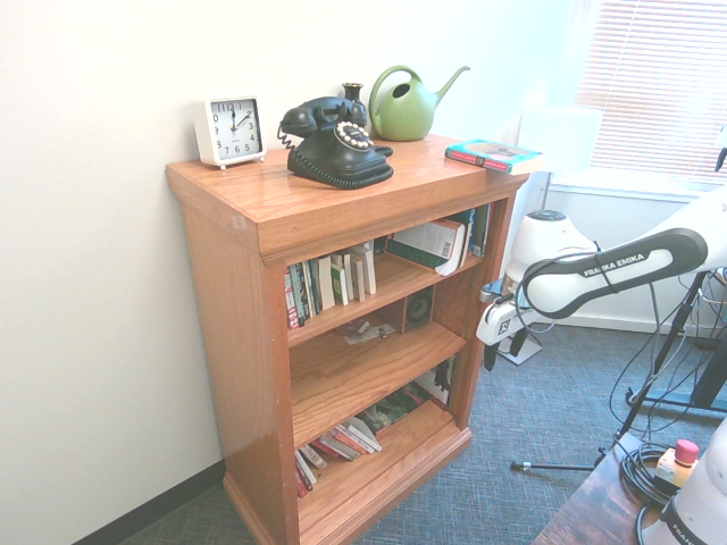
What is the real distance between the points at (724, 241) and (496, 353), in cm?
44.5
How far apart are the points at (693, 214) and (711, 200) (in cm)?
2.7
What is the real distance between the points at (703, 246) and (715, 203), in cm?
6.0
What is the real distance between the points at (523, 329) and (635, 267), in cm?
36.2
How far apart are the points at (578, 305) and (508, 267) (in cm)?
19.0
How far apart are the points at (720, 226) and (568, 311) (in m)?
0.22
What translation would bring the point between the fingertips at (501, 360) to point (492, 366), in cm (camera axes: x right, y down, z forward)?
-3.2, 0.3, -4.5
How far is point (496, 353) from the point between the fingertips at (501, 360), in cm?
7.0
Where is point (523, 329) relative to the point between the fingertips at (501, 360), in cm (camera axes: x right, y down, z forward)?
4.0, -6.9, -1.8
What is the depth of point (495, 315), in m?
0.85
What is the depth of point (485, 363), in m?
0.96
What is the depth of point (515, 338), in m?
1.00
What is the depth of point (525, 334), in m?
0.98
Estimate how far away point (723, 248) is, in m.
0.59
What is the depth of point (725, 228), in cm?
58.2
